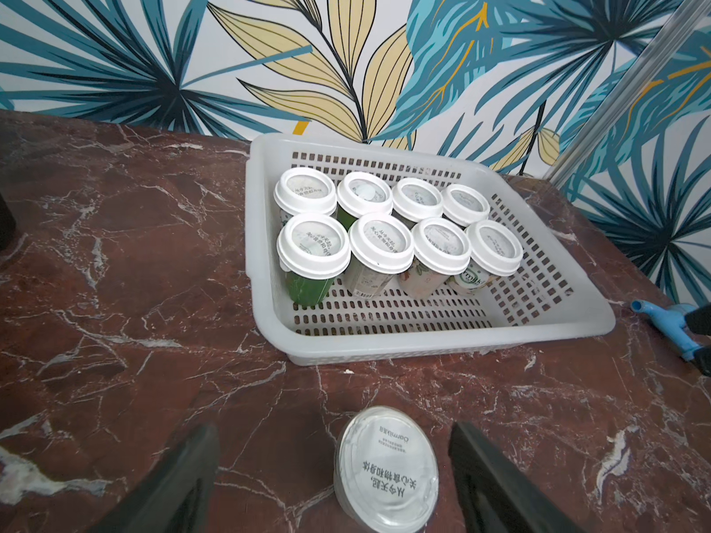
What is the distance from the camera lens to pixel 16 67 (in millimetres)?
384

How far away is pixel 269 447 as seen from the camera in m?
0.241

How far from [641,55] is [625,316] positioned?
0.528 metres

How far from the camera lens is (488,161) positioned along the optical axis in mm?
751

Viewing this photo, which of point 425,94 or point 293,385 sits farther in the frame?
point 425,94

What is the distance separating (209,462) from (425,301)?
0.335 meters

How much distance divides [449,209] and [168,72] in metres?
0.465

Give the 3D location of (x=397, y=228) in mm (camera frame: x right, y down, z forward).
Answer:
(46, -40, 338)

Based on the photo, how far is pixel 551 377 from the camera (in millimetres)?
384

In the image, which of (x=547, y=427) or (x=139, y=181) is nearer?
(x=547, y=427)

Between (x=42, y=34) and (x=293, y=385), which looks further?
(x=42, y=34)

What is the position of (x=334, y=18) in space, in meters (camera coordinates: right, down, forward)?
(-0.034, -0.360, 0.460)

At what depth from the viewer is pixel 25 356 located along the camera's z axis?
223mm

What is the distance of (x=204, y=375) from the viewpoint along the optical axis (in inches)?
10.18

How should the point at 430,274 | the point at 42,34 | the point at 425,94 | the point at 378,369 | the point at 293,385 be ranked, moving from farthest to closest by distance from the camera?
the point at 425,94, the point at 42,34, the point at 430,274, the point at 378,369, the point at 293,385

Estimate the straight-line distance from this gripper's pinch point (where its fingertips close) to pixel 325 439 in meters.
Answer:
0.187

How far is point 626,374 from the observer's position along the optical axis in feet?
1.403

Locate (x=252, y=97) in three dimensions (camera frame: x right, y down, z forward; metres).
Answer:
(-0.178, -0.272, 0.500)

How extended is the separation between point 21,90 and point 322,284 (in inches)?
21.24

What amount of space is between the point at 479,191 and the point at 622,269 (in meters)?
0.374

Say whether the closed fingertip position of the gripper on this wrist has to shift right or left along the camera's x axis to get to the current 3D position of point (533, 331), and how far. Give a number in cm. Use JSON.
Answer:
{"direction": "right", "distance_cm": 15.6}

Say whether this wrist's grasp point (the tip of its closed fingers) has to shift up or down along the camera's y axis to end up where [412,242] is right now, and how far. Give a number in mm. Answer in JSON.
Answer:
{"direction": "up", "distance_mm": 74}

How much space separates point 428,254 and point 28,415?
362mm

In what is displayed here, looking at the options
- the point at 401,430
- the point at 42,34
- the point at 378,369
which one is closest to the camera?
the point at 401,430

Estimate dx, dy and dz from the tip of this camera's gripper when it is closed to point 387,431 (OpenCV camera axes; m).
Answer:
(0.030, 0.063, 0.128)

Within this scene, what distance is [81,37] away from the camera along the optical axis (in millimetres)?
383

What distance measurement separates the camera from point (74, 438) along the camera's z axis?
20.4 centimetres
